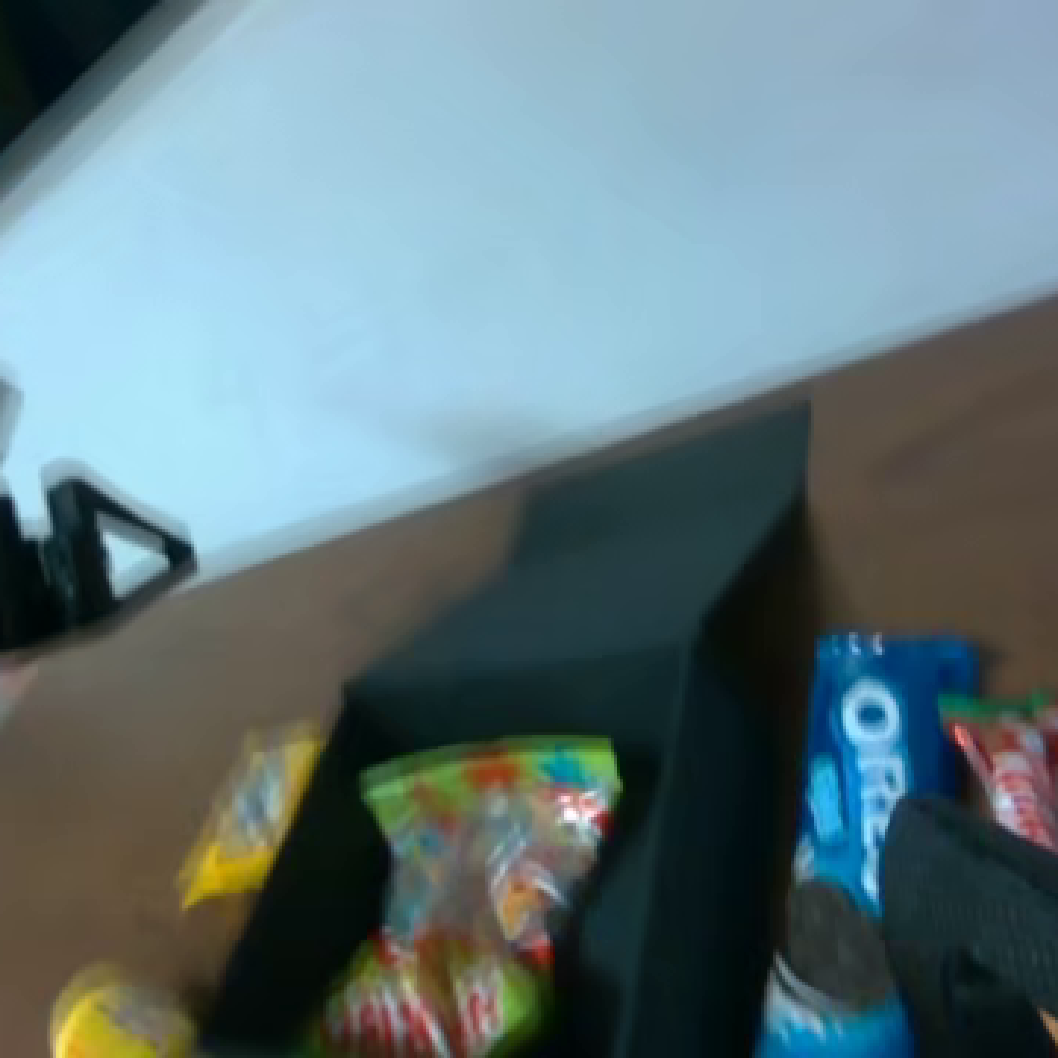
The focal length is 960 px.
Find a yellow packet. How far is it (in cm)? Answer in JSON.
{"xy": [227, 865], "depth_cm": 54.0}
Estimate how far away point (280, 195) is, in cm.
60.1
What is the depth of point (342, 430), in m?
0.730
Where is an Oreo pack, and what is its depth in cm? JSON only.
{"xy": [880, 759], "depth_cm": 32.7}
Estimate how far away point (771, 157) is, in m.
0.497
